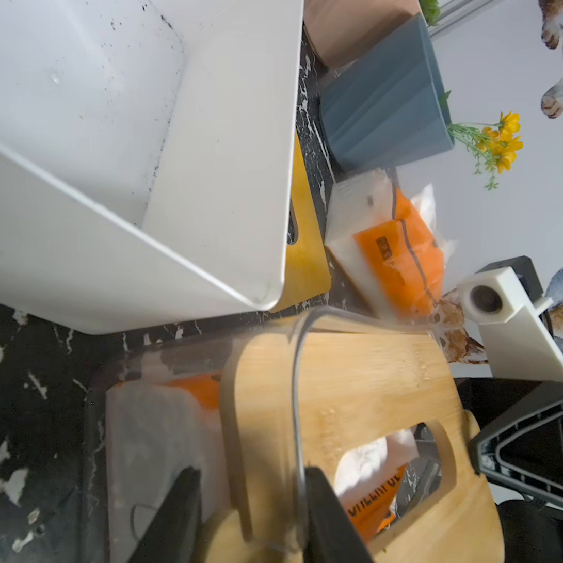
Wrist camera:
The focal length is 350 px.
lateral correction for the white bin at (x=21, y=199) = left
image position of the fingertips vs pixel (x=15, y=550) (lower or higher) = higher
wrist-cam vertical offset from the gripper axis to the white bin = 73 mm up
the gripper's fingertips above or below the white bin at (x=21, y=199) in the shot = below
